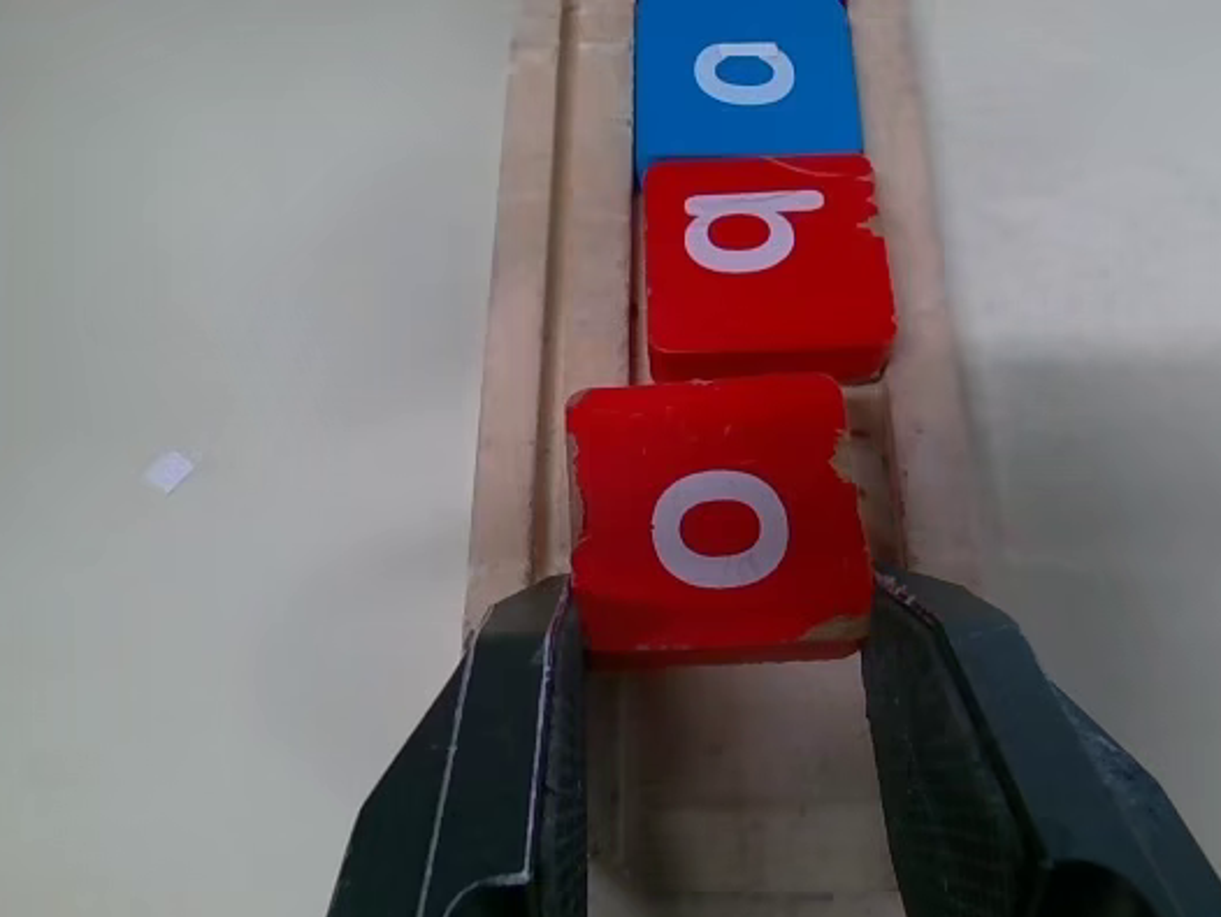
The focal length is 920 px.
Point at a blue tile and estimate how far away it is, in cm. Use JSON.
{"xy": [711, 103], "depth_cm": 12.9}
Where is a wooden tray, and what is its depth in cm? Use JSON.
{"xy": [737, 829], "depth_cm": 9.5}
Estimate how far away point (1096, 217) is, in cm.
13.0
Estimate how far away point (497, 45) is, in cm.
14.3
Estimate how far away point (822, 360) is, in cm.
11.5
